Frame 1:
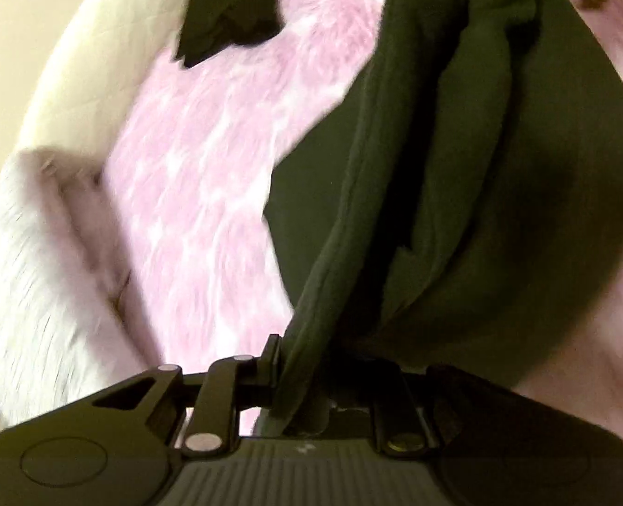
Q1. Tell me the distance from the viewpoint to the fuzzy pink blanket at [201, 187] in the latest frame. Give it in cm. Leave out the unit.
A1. 47.5

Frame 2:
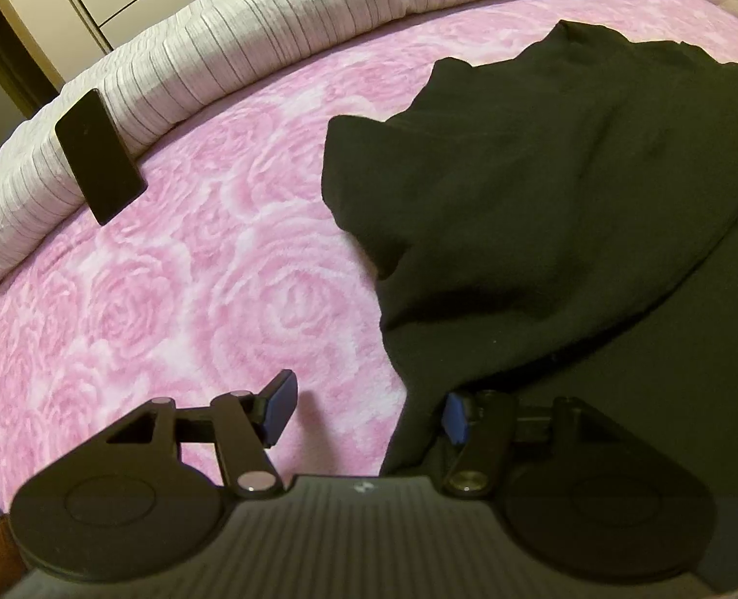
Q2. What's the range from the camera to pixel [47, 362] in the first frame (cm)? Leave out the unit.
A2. 41.0

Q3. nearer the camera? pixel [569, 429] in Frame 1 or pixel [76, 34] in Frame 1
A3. pixel [569, 429] in Frame 1

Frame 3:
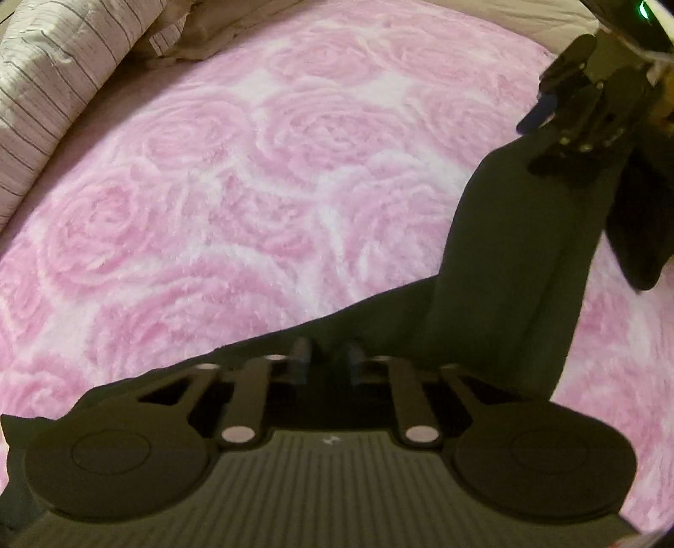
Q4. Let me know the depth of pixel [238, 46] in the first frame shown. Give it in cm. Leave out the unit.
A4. 48.5

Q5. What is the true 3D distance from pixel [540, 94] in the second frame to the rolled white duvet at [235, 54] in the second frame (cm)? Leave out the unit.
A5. 32.8

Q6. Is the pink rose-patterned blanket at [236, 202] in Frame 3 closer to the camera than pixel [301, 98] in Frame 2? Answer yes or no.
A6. Yes

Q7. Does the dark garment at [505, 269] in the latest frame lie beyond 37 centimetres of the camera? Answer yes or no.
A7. No

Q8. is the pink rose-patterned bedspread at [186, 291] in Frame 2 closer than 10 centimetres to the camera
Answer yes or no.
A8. No

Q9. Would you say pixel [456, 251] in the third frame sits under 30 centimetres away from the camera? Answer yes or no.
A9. Yes

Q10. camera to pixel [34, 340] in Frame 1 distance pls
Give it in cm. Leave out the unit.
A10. 41.9

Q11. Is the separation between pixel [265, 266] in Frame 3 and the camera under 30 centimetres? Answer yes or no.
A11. Yes

